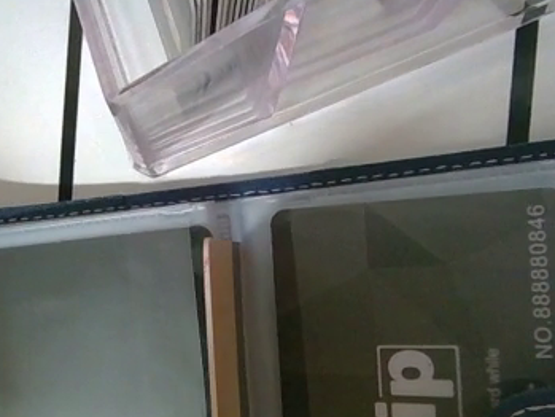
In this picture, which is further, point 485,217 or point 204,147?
point 204,147

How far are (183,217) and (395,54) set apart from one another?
55 mm

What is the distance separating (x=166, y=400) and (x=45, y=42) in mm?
91

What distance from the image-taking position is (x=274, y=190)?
130 mm

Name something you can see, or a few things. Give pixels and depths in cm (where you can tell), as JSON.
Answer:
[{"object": "clear box", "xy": [175, 131]}, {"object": "black card", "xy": [415, 322], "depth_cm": 12.3}]

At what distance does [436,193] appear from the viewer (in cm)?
12.3

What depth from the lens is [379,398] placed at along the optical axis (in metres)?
0.124

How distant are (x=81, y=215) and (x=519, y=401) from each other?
0.093m

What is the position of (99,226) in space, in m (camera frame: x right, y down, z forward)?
(-0.039, 0.004, 0.135)

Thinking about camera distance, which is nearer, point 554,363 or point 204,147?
point 554,363

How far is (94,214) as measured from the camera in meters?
0.135

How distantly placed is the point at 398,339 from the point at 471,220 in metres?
0.026

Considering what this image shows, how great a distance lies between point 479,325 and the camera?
121 mm

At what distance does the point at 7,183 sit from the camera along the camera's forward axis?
0.154 m

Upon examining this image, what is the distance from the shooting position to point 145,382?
13.2cm

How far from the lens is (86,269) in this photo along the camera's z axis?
0.134m

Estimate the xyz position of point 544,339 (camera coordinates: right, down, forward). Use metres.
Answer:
(0.048, 0.024, 0.119)
